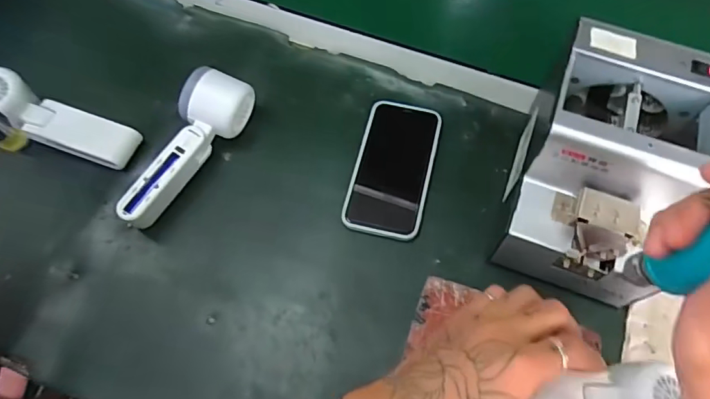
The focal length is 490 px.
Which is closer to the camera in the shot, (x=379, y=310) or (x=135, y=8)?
(x=379, y=310)

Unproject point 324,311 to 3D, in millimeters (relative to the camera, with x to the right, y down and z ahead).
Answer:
(-25, 98, 440)

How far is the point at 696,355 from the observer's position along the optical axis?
0.750ft

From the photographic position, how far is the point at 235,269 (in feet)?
1.51

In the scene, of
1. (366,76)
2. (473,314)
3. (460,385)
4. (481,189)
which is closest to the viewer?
(460,385)

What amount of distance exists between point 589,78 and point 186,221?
0.39 meters

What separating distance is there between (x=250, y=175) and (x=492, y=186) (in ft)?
0.80

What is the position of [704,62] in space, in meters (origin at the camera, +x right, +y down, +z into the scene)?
(0.273, -0.107, 0.358)

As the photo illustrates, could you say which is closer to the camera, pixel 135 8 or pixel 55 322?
pixel 55 322

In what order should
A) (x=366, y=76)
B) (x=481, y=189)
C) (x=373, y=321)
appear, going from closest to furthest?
(x=373, y=321)
(x=481, y=189)
(x=366, y=76)

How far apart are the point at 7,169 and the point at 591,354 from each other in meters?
0.51

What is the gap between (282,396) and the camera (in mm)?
421

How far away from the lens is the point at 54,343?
17.54 inches

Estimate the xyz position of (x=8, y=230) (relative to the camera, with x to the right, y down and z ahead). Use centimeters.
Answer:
(-30.8, 2.6, 46.7)

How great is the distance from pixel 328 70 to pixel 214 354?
1.027ft

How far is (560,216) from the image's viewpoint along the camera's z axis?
381 mm

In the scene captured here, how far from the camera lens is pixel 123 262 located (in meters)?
0.47

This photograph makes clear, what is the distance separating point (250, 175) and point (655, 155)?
0.36 metres

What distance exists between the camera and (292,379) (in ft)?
1.39

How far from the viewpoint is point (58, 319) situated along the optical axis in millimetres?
454

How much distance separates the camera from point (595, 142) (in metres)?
0.34

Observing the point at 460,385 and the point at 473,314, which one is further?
the point at 473,314

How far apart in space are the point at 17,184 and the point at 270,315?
0.26 metres
